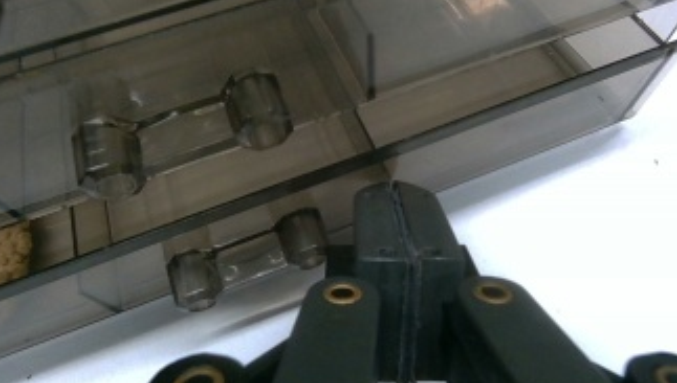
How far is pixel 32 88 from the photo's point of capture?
0.212ft

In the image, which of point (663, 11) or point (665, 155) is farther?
point (665, 155)

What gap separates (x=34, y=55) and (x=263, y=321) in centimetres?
7.6

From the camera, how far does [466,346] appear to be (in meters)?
0.07

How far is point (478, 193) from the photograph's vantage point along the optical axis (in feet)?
0.41

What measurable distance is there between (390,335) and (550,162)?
0.269 ft

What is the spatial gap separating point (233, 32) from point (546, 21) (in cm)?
6.5

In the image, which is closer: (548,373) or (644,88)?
(548,373)

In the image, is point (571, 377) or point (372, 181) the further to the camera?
point (372, 181)

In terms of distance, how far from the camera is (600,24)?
101mm

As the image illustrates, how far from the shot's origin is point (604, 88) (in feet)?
0.32

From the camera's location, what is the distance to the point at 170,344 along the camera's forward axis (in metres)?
0.11

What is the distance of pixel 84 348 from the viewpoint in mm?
112

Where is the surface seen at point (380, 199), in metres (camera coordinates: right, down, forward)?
(0.008, 0.002, 0.091)

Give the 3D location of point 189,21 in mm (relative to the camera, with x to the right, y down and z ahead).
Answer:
(-21, -24, 65)

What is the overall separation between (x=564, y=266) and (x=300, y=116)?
78 millimetres

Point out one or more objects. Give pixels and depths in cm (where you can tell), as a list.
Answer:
- smoky plastic drawer box [485,70]
- bigger handle [181,137]: 7.7 cm

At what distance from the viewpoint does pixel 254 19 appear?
2.71 inches
